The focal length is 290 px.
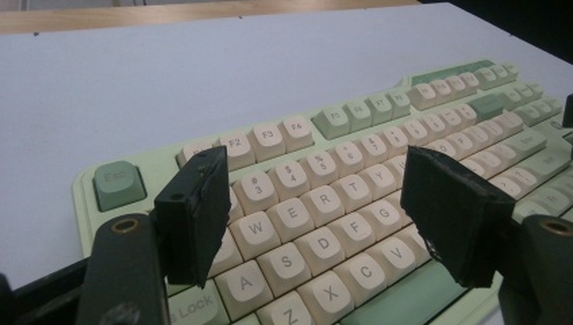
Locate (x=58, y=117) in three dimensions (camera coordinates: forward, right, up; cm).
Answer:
(19.8, -15.5, 3.1)

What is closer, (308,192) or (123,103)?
(308,192)

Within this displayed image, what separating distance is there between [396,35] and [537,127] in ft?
0.687

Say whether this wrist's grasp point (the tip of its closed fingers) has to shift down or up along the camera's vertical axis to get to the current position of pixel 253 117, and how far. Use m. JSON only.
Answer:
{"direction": "up", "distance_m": 0.037}

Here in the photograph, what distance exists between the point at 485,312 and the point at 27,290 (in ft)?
0.528

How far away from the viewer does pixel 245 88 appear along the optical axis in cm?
25.1

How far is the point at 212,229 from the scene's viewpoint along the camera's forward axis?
80 mm

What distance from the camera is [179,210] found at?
0.218 ft

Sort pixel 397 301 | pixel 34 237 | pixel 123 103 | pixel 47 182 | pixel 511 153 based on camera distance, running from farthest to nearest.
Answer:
pixel 123 103, pixel 511 153, pixel 47 182, pixel 34 237, pixel 397 301

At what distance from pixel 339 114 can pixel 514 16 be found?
502 millimetres

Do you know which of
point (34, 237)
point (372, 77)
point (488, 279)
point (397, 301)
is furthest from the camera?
point (372, 77)

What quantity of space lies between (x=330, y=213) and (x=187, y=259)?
8.4cm

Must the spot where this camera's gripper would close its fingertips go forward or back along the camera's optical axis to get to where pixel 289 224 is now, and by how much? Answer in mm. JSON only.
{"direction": "forward", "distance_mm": 21}

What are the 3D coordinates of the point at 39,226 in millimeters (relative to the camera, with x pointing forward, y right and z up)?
(146, -124, -32)

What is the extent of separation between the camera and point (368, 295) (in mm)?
119

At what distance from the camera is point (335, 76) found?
0.287 m

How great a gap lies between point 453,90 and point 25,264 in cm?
28.6

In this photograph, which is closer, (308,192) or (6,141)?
(308,192)

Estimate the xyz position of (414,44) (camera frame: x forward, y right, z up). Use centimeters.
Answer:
(36.9, 16.2, 15.0)

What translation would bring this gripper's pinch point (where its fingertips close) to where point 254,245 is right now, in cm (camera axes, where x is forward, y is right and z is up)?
(1.2, -2.3, -3.3)

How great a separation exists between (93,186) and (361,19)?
386 mm

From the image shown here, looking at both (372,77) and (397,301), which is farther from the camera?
(372,77)

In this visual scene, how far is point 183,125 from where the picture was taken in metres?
0.211

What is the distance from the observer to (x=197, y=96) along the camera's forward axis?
0.235 metres

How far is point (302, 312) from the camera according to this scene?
0.356 feet

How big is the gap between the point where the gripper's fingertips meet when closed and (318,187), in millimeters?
38

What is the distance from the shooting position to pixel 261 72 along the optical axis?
0.894 feet
